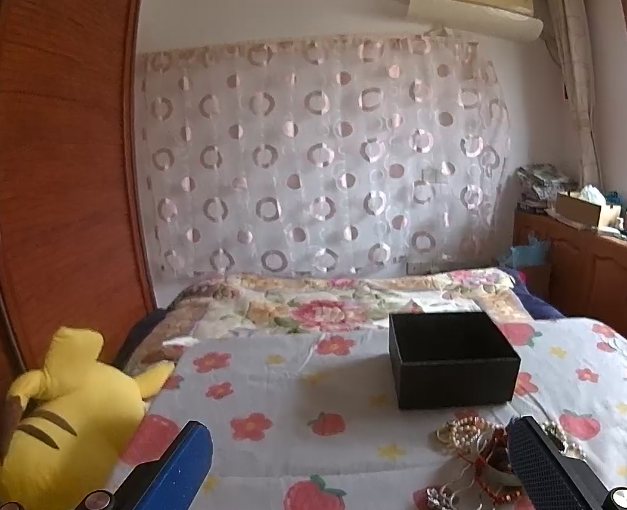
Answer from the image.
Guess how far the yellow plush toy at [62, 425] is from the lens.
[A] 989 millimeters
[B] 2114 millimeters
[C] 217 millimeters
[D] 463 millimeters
[D] 463 millimeters

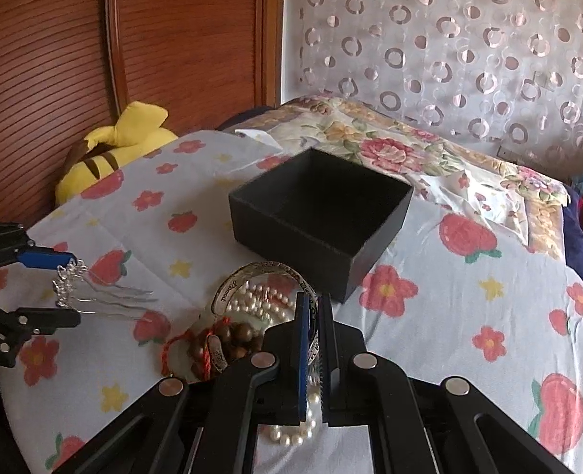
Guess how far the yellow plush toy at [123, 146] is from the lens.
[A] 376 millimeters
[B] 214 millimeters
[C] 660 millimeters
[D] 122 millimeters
[C] 660 millimeters

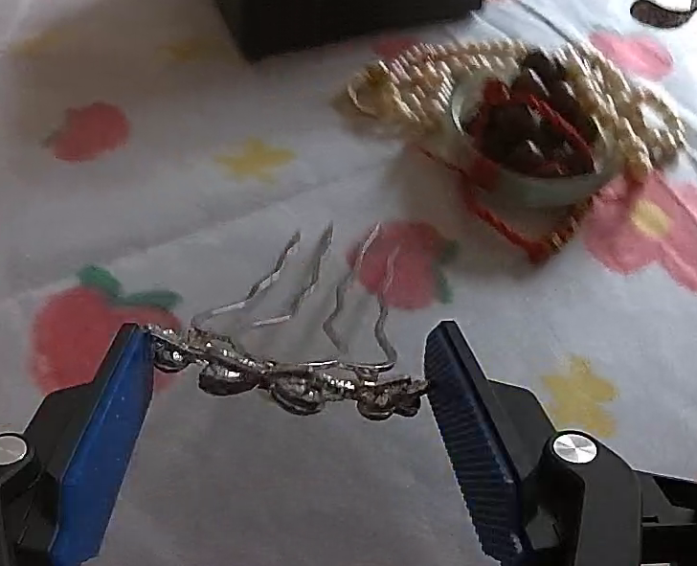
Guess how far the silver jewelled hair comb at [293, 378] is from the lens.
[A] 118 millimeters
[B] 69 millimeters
[A] 118 millimeters

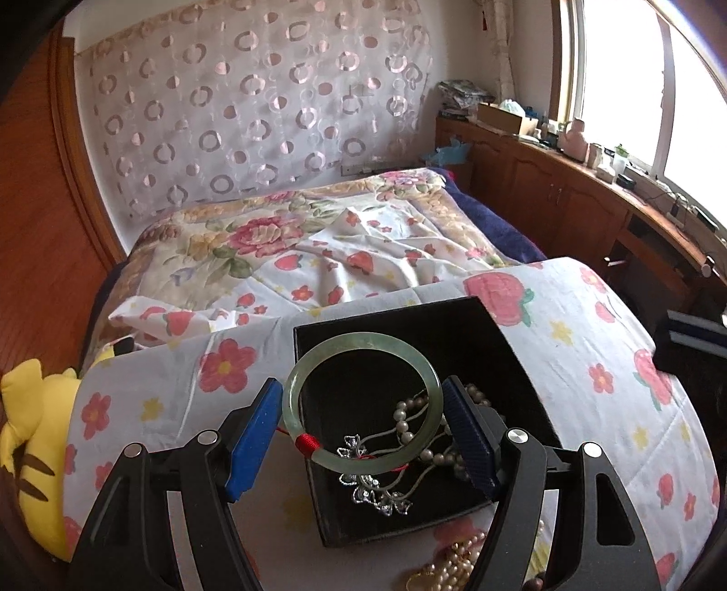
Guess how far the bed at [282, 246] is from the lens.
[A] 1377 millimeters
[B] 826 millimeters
[B] 826 millimeters

